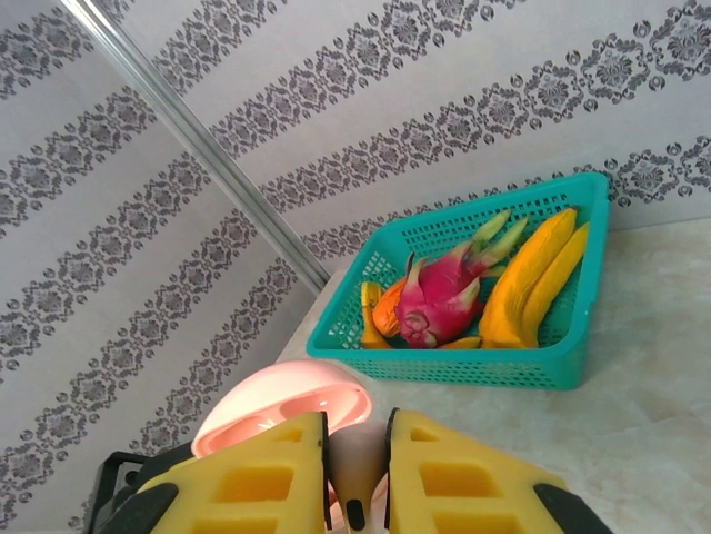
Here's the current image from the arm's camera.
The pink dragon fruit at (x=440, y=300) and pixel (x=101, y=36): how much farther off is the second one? 171 millimetres
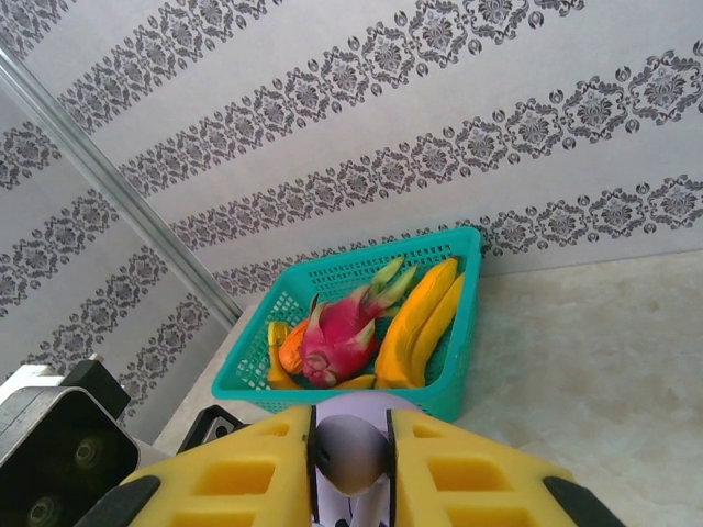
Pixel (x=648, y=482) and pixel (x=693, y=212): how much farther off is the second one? 116 millimetres
